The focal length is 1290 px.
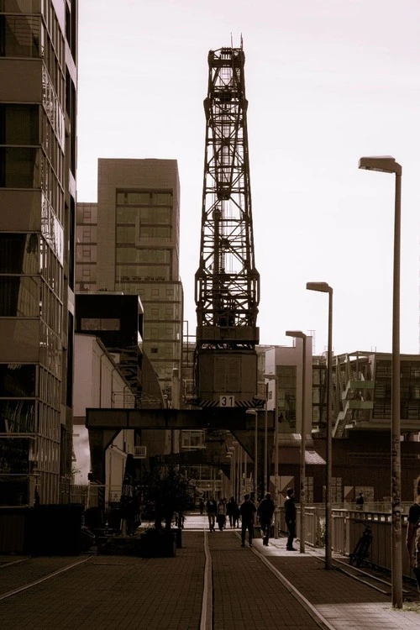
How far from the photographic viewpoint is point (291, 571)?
28625 mm

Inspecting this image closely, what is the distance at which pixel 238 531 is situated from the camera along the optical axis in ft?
232

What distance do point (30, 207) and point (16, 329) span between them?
11.7 feet

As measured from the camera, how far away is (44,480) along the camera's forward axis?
3962 cm

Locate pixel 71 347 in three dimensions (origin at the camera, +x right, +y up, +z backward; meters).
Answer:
(-5.45, -1.28, -50.88)

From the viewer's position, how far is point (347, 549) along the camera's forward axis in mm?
34125

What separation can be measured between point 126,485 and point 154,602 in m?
22.1

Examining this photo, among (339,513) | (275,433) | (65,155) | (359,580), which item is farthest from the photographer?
(275,433)

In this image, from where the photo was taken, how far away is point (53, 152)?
41156 mm

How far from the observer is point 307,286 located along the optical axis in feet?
107

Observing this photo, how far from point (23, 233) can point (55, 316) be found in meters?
5.52

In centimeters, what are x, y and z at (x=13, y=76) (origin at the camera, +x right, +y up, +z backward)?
(-574, 699, -3772)

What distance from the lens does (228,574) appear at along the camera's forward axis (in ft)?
90.5

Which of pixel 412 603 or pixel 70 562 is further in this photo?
pixel 70 562

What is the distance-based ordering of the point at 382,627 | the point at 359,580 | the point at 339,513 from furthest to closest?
1. the point at 339,513
2. the point at 359,580
3. the point at 382,627

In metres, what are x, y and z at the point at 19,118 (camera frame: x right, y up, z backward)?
(-5.54, 5.74, -37.56)

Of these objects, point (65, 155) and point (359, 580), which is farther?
point (65, 155)

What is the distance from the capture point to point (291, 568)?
3000 cm

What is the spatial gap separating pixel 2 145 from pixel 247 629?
23959mm

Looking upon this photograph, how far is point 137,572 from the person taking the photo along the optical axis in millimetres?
27656

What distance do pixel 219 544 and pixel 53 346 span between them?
11084mm

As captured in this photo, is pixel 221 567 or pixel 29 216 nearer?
pixel 221 567

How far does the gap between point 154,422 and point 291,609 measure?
42740mm
